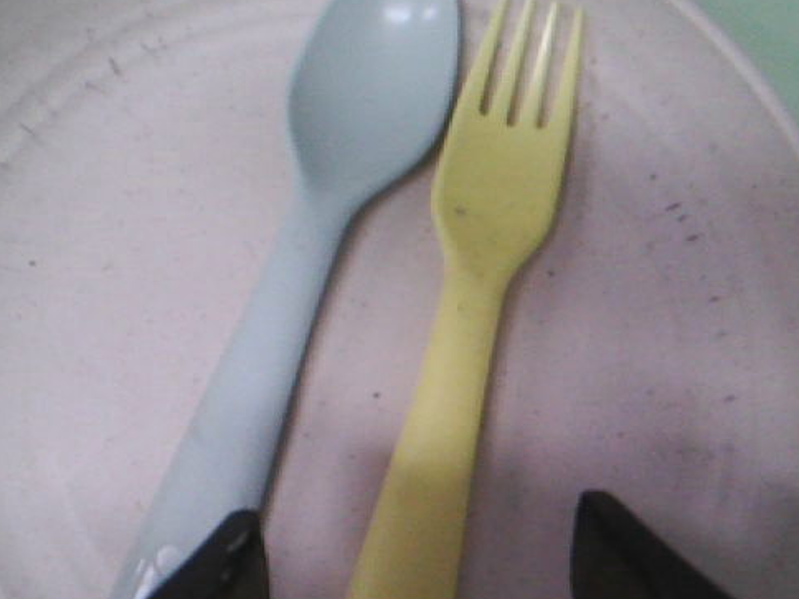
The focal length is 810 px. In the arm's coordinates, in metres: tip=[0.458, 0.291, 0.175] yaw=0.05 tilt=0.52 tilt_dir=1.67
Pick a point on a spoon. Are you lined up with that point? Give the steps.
Spoon: pixel (370, 80)
Spot straight below the gripper: (438, 542)
Offset right in the image ≈ -0.010 m
Offset up in the image ≈ 0.092 m
Image right, in the arm's axes = (cos(yaw), sin(yaw)) = (cos(0.05), sin(0.05)) = (0.999, 0.050)
Image up, in the arm's axes = (-sin(yaw), cos(yaw)) = (-0.050, 0.999)
Move = offset right × image right + offset up × image up = -0.010 × (0.999, 0.050) + 0.092 × (-0.050, 0.999) = (-0.015, 0.091) m
New position = tip + move = (0.458, 0.291) + (-0.015, 0.091) = (0.443, 0.382) m
Distance to move = √((-0.015)² + 0.091²) = 0.092 m
Lined up (within 0.02 m)? 0.092 ≥ 0.02, so no
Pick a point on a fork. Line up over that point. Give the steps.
Fork: pixel (501, 230)
Spot straight below the gripper: (438, 542)
Offset right in the image ≈ 0.015 m
Offset up in the image ≈ 0.060 m
Image right, in the arm's axes = (cos(yaw), sin(yaw)) = (cos(0.05), sin(0.05)) = (0.999, 0.050)
Image up, in the arm's axes = (-sin(yaw), cos(yaw)) = (-0.050, 0.999)
Move = offset right × image right + offset up × image up = 0.015 × (0.999, 0.050) + 0.060 × (-0.050, 0.999) = (0.012, 0.061) m
New position = tip + move = (0.458, 0.291) + (0.012, 0.061) = (0.470, 0.352) m
Distance to move = √(0.012² + 0.061²) = 0.062 m
Lined up to begin with (within 0.02 m)? 0.062 ≥ 0.02, so no
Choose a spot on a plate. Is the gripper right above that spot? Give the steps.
Plate: pixel (56, 294)
Spot straight below the gripper: (438, 542)
Offset right in the image ≈ -0.077 m
Offset up in the image ≈ 0.051 m
Image right, in the arm's axes = (cos(yaw), sin(yaw)) = (cos(0.05), sin(0.05)) = (0.999, 0.050)
Image up, in the arm's axes = (-sin(yaw), cos(yaw)) = (-0.050, 0.999)
Move = offset right × image right + offset up × image up = -0.077 × (0.999, 0.050) + 0.051 × (-0.050, 0.999) = (-0.079, 0.047) m
New position = tip + move = (0.458, 0.291) + (-0.079, 0.047) = (0.379, 0.338) m
Distance to move = √((-0.079)² + 0.047²) = 0.092 m
Lined up (within 0.02 m)? 0.092 ≥ 0.02, so no
